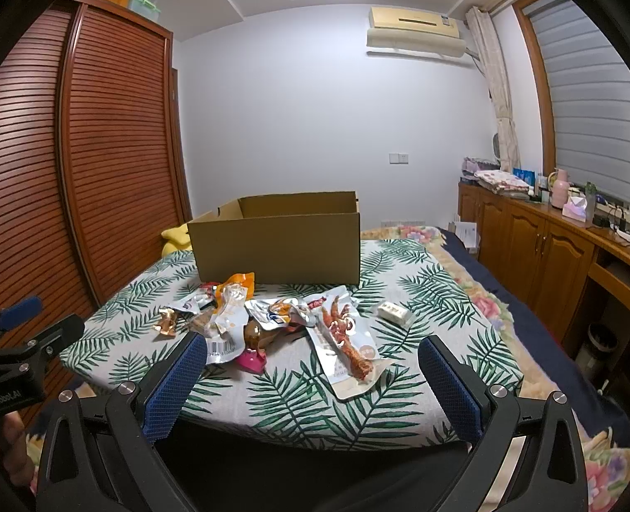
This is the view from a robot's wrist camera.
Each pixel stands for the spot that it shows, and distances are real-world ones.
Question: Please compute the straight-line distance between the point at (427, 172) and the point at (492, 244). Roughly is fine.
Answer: 0.9 metres

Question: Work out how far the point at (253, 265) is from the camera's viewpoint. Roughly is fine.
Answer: 0.4 metres

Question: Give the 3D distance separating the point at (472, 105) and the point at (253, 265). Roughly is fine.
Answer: 2.5 metres

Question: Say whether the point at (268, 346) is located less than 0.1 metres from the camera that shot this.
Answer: no

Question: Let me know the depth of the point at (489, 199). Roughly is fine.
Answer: 1.5 metres

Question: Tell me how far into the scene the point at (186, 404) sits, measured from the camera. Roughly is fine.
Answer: 0.2 metres

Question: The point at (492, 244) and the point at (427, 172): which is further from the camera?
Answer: the point at (427, 172)

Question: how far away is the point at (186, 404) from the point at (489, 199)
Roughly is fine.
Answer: 2.0 metres

